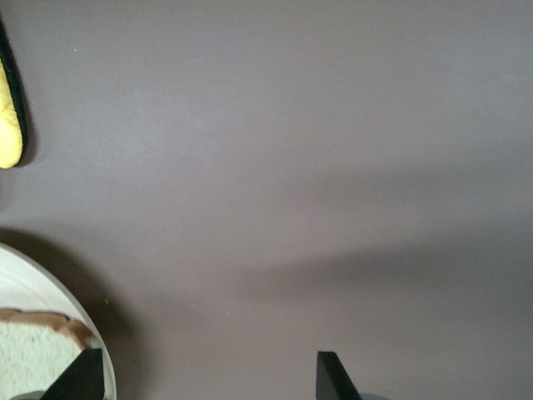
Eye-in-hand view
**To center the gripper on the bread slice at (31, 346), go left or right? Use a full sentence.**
In the photo, the bread slice at (31, 346) is found to the left of the gripper.

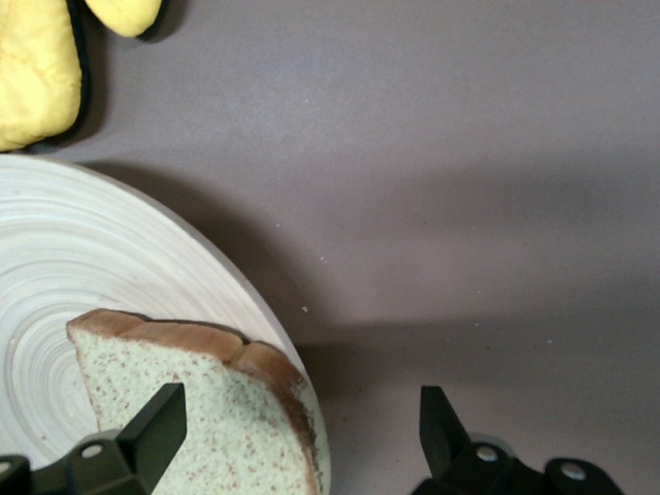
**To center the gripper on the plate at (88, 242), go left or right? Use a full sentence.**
In the photo, the plate at (88, 242) is found to the left of the gripper.

